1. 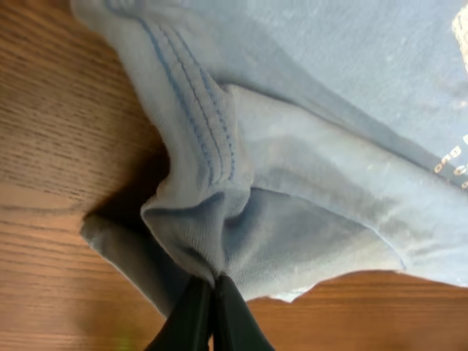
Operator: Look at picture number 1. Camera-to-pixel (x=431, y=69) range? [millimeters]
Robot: 176
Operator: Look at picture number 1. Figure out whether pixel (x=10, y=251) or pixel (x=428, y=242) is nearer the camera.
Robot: pixel (x=10, y=251)
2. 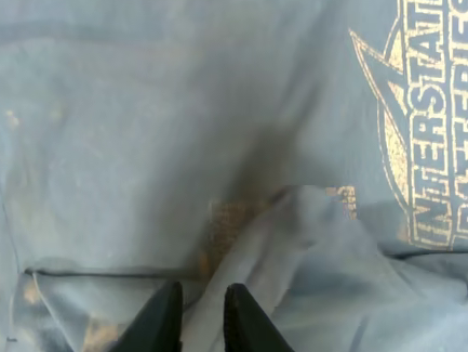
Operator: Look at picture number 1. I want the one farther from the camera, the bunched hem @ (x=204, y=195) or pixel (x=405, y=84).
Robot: pixel (x=405, y=84)
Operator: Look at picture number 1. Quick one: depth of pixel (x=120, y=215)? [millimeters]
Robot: 175
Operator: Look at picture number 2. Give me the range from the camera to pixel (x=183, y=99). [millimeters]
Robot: 173
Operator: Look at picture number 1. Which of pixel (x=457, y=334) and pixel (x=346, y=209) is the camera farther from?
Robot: pixel (x=457, y=334)
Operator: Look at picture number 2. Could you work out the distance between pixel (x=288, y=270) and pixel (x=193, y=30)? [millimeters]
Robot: 122
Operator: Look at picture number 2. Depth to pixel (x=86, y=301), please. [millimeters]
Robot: 196
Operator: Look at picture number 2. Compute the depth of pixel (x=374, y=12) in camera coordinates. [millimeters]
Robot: 155
